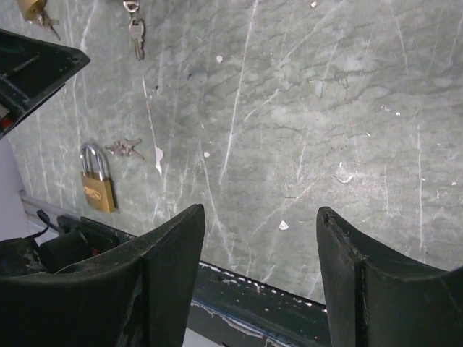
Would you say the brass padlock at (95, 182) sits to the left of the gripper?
yes

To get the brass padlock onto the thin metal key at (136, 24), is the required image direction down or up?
up

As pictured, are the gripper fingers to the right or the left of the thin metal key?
right

